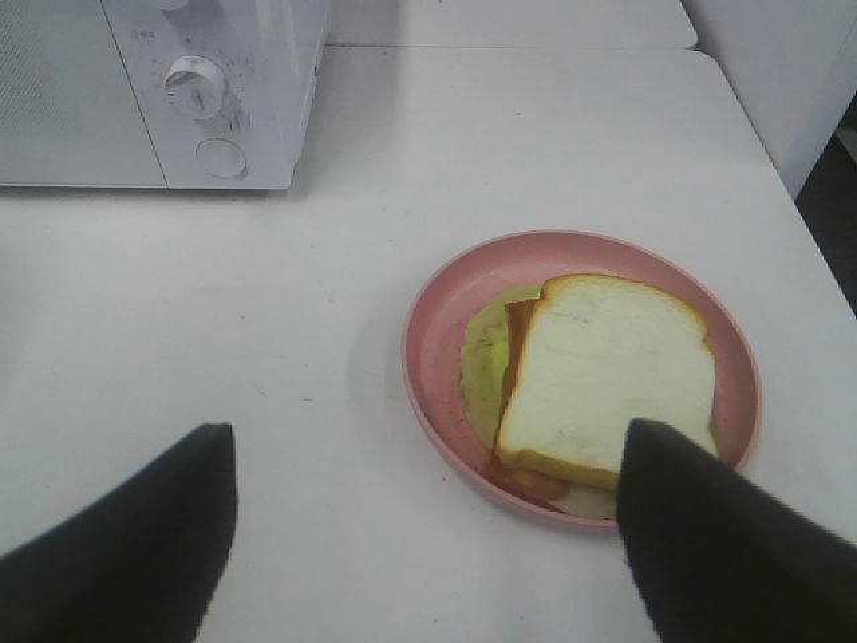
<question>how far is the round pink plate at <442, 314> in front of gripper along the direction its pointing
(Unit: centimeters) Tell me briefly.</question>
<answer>Roughly 30.3 cm.</answer>
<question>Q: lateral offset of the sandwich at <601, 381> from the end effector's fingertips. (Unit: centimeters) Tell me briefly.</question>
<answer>It's 9.7 cm to the right.</answer>
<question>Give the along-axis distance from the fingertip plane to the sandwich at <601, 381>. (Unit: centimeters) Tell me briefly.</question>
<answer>Close to 21.6 cm.</answer>
